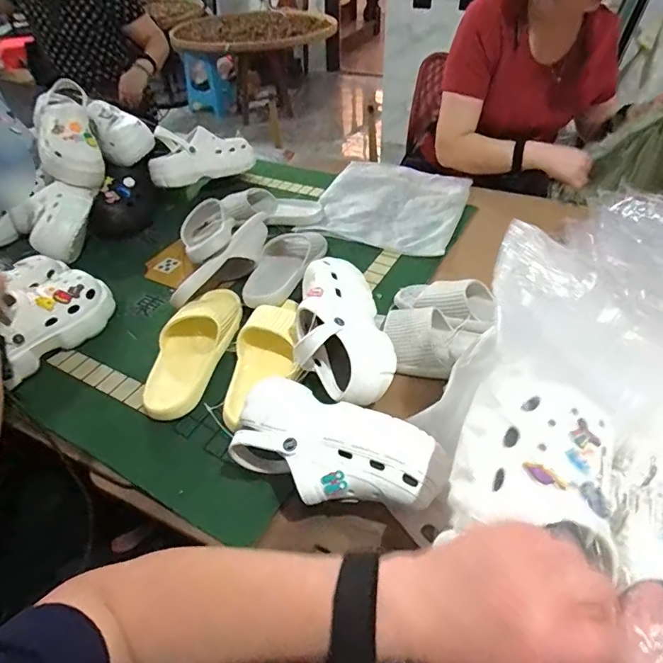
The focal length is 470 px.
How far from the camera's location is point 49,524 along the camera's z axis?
2.368 ft

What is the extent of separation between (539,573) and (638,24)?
2147mm

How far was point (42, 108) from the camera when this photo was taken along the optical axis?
37.73 inches

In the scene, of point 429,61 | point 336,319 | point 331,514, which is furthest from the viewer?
point 429,61

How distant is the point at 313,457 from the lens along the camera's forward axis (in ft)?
1.697

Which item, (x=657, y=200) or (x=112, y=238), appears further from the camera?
(x=112, y=238)

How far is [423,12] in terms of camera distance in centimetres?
216.4

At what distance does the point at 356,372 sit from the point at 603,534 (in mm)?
325

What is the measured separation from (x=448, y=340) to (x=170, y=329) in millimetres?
426

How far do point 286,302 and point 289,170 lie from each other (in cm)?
60.9

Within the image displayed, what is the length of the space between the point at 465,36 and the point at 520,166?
0.303m

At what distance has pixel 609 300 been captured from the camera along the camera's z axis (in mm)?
462

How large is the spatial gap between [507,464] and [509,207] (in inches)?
31.37

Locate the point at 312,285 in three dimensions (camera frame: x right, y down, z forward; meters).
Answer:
(-0.029, -0.068, 0.695)

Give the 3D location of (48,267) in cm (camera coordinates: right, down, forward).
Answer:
(-48.9, -11.1, 81.3)

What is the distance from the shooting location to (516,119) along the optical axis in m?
1.059

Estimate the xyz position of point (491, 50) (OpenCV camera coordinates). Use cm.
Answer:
(34.3, -60.1, 100.8)

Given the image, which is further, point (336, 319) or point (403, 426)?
point (336, 319)

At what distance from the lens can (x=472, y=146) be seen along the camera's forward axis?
1045 mm

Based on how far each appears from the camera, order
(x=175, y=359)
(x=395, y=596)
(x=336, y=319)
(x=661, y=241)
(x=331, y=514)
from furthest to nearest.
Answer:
(x=661, y=241) > (x=175, y=359) > (x=336, y=319) > (x=331, y=514) > (x=395, y=596)

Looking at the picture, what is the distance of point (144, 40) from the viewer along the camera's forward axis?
5.042 feet

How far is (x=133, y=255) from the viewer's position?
41.65 inches
